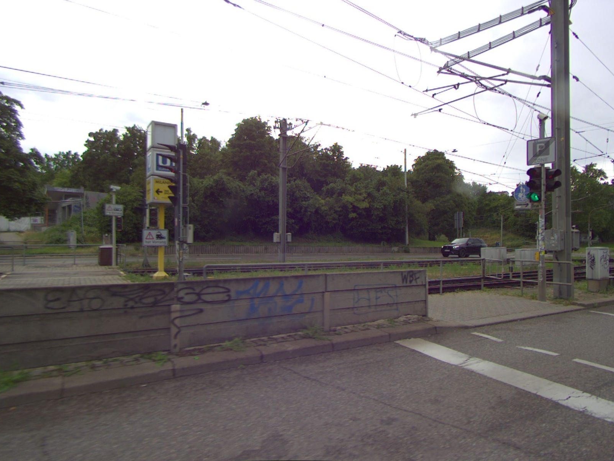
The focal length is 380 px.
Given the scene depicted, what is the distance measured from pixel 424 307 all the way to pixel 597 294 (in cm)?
590

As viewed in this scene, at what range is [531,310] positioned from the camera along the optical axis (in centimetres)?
758

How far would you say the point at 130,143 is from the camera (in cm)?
5051

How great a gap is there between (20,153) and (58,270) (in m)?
20.2

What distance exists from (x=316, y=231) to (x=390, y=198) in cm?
921

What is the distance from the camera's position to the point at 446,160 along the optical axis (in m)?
62.1

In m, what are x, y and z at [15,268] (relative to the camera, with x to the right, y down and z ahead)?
(-10.51, 1.33, 13.25)

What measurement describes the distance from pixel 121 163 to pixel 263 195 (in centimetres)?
2943

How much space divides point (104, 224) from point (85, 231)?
7.94 meters

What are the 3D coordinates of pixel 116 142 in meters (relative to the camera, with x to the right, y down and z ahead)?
(-25.54, -11.30, 49.82)

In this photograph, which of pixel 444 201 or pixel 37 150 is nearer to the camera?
pixel 37 150

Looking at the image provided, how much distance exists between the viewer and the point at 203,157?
4566cm

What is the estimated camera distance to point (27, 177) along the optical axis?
27.0 m

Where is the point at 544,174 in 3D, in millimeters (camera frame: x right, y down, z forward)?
(48622, -11092, 79207)

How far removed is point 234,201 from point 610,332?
26859mm

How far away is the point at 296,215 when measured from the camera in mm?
34536

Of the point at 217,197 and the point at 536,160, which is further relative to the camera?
the point at 217,197

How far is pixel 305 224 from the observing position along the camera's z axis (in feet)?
120

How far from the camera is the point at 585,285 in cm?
1111

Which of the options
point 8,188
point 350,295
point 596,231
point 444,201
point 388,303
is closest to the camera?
point 350,295

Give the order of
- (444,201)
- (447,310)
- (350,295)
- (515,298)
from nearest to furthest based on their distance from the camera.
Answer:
(350,295)
(447,310)
(515,298)
(444,201)

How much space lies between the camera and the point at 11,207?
86.9 ft

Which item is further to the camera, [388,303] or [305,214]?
[305,214]
